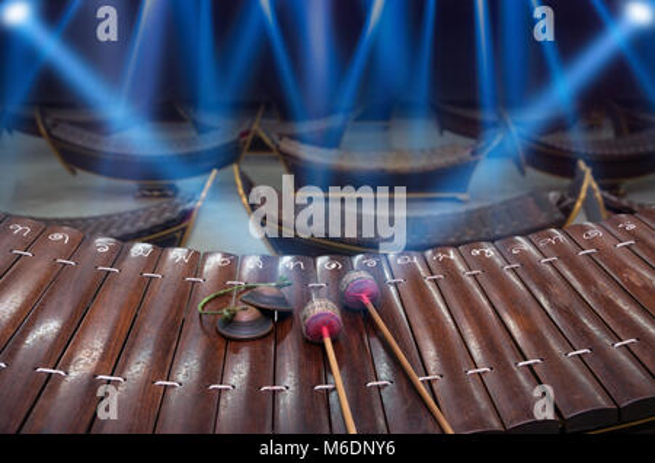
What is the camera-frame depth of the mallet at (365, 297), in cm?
79.7
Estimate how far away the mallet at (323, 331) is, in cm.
73.9
